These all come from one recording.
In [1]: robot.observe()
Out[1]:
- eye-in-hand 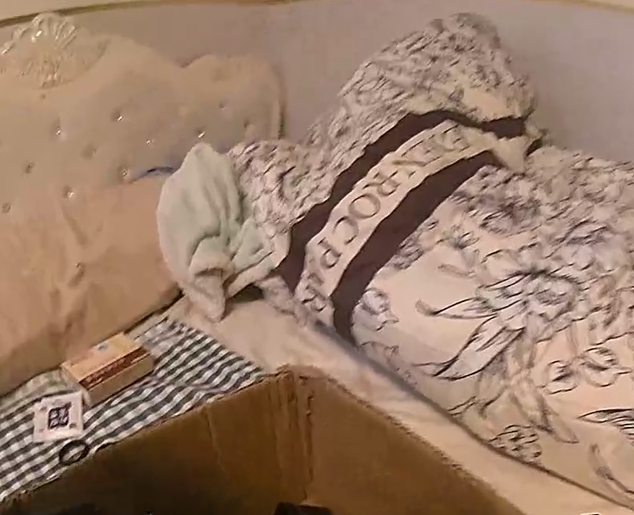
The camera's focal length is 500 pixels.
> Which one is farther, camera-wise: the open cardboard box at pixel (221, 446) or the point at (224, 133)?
The point at (224, 133)
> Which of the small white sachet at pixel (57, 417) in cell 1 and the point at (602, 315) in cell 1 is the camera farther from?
The small white sachet at pixel (57, 417) in cell 1
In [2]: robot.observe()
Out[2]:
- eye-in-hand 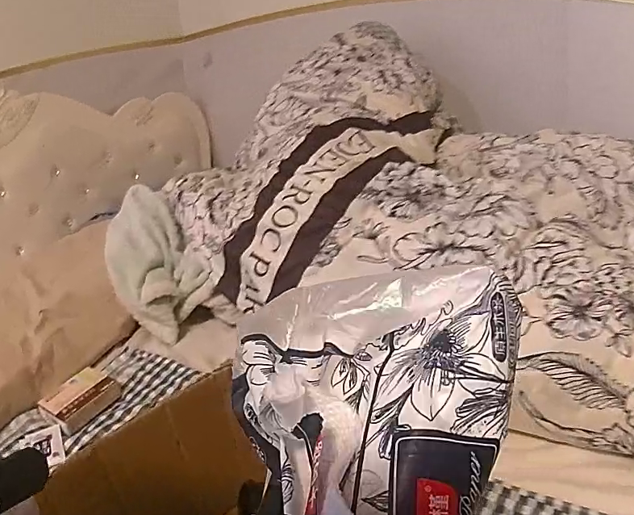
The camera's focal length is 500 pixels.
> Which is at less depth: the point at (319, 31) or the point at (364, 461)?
The point at (364, 461)
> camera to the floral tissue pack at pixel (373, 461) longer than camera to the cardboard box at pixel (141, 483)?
No
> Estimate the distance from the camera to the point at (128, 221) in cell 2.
33.7 inches
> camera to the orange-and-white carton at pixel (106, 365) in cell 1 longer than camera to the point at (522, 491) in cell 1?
Yes
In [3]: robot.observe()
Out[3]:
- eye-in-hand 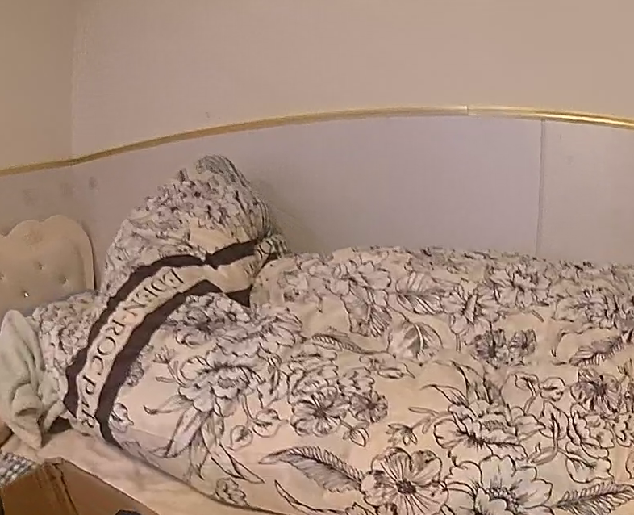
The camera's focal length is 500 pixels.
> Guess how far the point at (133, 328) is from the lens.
29.0 inches
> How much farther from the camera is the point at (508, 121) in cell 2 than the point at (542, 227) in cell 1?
24.4 inches
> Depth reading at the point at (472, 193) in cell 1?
21.6 inches
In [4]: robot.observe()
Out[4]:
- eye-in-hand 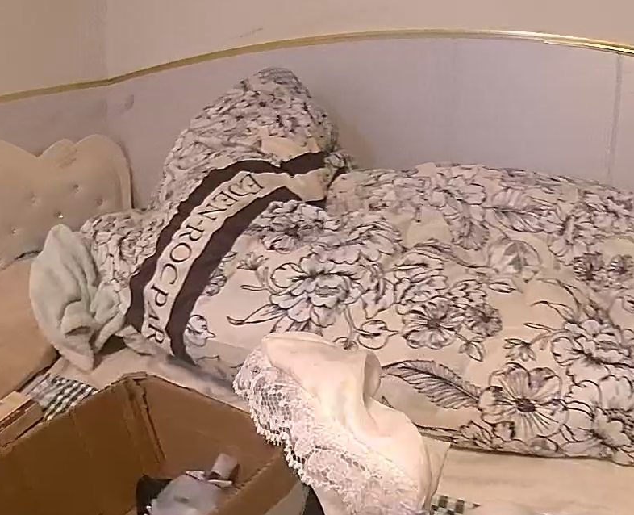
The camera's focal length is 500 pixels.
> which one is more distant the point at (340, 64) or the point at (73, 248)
The point at (340, 64)
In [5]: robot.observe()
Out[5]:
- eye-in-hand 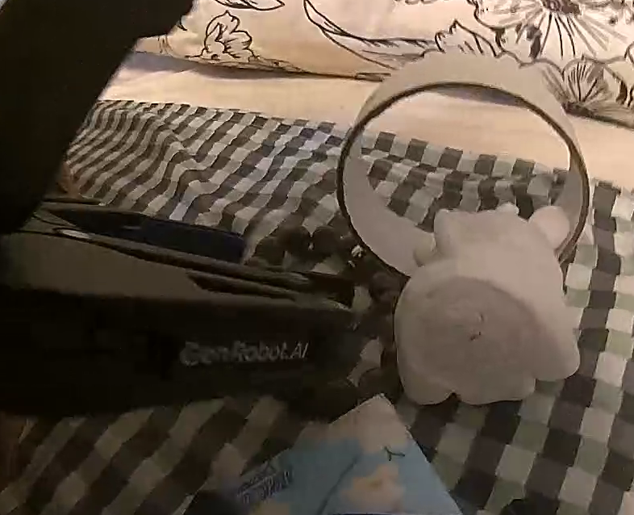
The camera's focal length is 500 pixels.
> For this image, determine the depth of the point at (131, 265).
3.2 inches
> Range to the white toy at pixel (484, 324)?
4.6 inches
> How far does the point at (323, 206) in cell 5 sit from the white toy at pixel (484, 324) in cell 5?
4.6 inches
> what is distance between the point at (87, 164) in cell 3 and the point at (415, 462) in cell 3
70.5 inches
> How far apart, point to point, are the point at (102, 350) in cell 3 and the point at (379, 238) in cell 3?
31.3 inches
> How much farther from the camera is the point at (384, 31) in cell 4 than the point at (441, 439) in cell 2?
44.9 inches
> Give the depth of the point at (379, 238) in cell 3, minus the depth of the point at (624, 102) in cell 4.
13.5 inches
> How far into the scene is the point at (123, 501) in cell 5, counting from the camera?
4.9 inches
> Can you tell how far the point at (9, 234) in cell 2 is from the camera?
49.0 inches
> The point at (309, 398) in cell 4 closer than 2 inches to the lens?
No
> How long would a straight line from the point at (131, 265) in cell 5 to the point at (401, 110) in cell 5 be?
9.8 inches
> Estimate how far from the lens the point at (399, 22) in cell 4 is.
47.3 inches
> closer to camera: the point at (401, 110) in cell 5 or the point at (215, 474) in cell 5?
The point at (215, 474) in cell 5
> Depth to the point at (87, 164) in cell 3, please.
72.6 inches
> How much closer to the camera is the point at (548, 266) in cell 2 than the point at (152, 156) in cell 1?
36.7 inches
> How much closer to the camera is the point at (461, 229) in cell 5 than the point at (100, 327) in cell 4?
27.5 inches
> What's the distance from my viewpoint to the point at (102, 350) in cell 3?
28.5 inches
